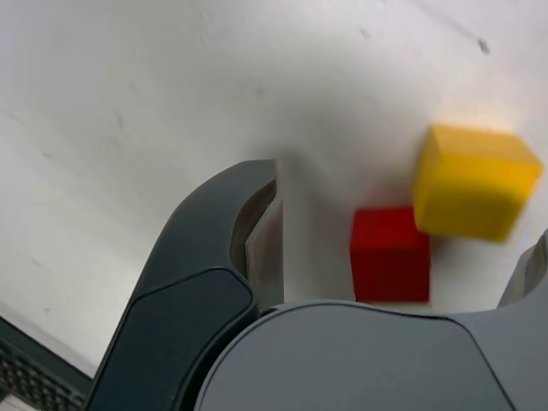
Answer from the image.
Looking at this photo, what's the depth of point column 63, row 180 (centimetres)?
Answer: 25.3
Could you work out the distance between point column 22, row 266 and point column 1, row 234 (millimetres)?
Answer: 37
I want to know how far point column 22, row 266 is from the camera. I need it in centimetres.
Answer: 32.4
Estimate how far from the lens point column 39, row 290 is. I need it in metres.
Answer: 0.338
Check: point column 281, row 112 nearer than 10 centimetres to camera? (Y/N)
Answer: N.
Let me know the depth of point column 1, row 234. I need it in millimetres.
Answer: 307
